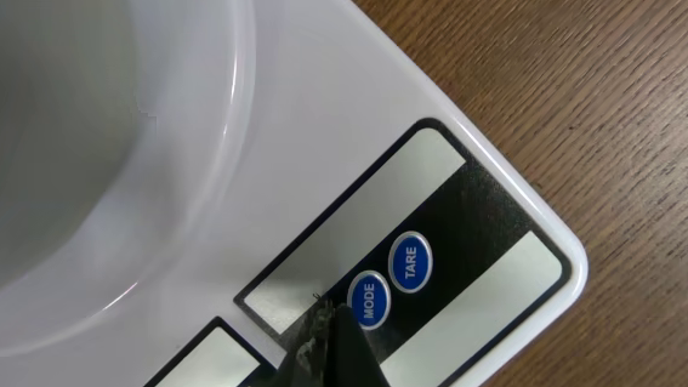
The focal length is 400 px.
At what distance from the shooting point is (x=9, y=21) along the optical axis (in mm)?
85

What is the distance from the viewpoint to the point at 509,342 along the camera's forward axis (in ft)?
0.337

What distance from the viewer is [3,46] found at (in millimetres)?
85

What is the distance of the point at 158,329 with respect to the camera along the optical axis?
0.335 feet

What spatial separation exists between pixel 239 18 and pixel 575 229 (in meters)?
0.107

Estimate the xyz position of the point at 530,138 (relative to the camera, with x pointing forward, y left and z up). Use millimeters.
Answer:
(114, -54, 16)

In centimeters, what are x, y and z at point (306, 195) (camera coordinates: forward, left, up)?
(9.8, 0.9, -0.1)

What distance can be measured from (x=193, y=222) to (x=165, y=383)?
47 mm

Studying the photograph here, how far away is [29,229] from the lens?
8.8 cm

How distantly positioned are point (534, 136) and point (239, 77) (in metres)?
0.083

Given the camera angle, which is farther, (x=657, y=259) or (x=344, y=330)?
(x=657, y=259)

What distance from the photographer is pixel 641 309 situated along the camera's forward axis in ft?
0.372

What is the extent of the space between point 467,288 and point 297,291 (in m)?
0.043

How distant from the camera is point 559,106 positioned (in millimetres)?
113

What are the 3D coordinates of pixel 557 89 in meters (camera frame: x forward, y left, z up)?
(0.113, -0.061, 0.030)

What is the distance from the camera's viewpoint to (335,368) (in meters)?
0.064

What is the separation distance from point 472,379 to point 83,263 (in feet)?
0.328

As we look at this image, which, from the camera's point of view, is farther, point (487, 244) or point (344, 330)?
point (487, 244)

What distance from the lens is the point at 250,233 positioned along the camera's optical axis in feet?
0.325

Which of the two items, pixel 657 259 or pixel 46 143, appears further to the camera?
pixel 657 259

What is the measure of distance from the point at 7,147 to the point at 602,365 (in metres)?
0.165
